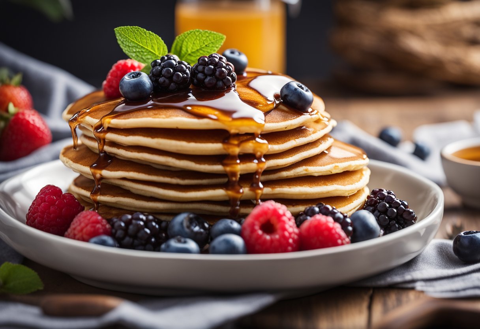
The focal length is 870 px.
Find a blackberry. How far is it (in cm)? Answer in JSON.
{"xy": [139, 231], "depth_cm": 34.6}
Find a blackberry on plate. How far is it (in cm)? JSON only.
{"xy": [326, 212], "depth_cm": 35.7}
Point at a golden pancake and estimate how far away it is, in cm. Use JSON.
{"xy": [200, 207], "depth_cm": 36.3}
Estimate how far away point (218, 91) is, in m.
0.376
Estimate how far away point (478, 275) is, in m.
0.352
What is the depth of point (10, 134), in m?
0.506
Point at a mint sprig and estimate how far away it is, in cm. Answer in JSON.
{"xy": [158, 48], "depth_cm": 40.0}
